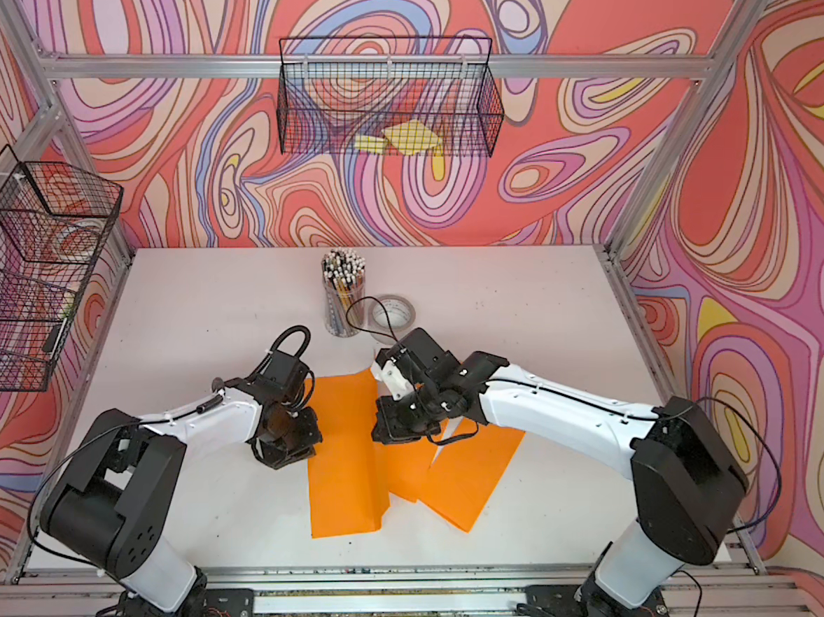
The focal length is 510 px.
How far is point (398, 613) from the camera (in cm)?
76.5
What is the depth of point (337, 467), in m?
0.912
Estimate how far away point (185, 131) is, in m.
1.030
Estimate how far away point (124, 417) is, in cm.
50.8
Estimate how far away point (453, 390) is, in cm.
62.6
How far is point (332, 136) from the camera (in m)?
1.043
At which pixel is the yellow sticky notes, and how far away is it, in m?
(413, 137), 0.934 m
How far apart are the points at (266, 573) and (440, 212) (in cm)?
82.3
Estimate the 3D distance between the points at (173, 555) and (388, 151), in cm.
66.8
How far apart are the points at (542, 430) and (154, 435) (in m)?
0.404
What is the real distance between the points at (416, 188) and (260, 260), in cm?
41.3
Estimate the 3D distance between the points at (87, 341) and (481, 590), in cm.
90.3
